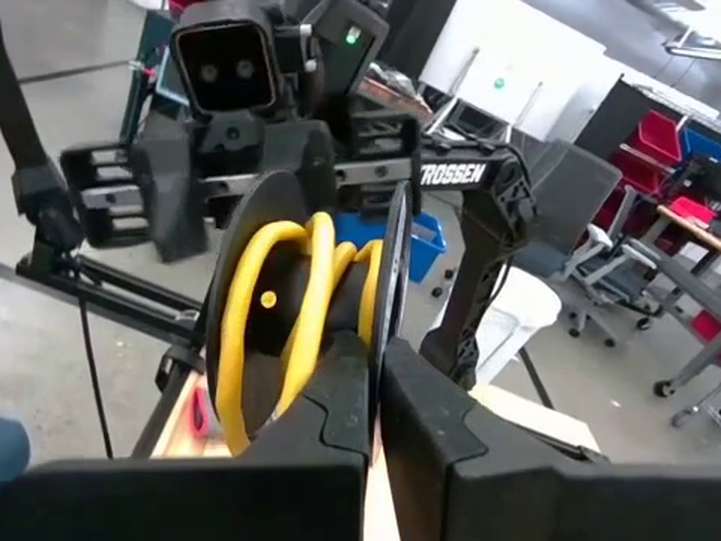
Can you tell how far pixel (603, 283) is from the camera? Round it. ~358 cm
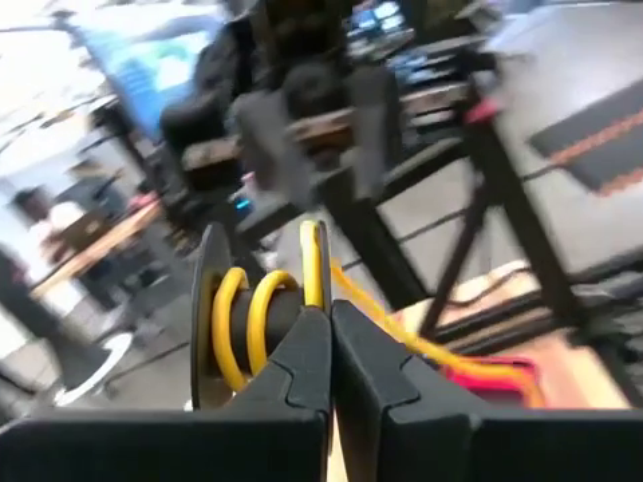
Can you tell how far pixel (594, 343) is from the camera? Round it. ~56 cm
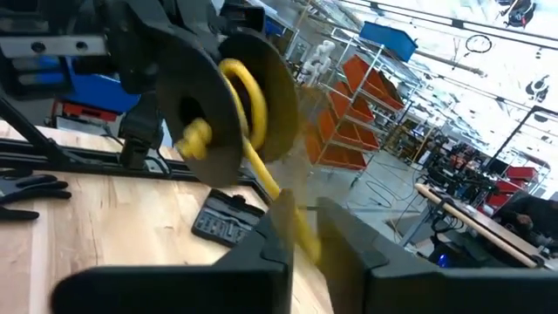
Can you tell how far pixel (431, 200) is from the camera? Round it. ~223 cm
